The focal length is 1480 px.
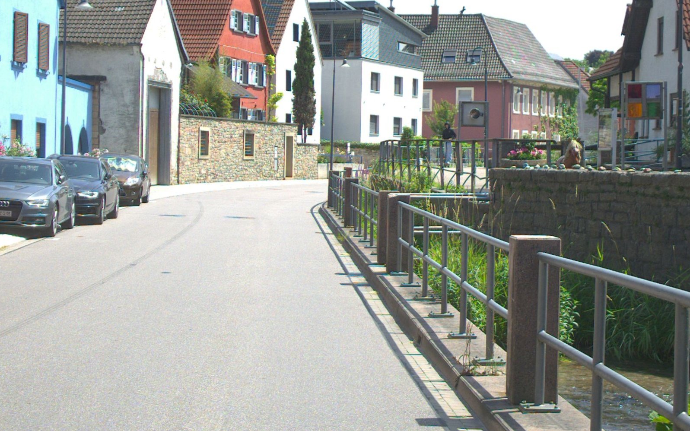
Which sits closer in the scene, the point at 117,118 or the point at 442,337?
the point at 442,337

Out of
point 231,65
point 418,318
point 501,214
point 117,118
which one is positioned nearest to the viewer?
point 418,318

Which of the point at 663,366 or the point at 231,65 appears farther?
the point at 231,65

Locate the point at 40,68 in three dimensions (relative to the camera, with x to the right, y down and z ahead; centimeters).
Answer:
(-916, -439, 4441)

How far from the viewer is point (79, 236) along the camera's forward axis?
91.0 feet

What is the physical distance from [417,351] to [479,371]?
2712 millimetres

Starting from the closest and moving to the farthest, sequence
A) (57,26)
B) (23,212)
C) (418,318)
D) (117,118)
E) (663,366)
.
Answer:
(418,318), (663,366), (23,212), (57,26), (117,118)

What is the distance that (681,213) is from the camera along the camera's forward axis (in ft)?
57.8

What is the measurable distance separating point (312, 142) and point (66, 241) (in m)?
50.9

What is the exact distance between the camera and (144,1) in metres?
58.8

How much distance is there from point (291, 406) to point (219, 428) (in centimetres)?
116

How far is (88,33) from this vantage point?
5698 cm

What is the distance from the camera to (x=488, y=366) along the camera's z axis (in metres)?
11.5

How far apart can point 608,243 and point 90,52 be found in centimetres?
4083

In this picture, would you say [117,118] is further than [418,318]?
Yes

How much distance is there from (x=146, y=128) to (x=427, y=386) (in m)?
46.3

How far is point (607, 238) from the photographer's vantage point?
18872 millimetres

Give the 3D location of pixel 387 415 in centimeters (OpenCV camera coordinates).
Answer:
(29, 135, 1006)

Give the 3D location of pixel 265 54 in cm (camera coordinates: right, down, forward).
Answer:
(-419, -839, 7770)

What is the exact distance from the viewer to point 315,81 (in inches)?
3115

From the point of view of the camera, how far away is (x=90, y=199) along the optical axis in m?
31.1

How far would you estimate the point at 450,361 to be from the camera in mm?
12460

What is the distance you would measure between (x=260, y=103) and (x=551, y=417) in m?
68.9
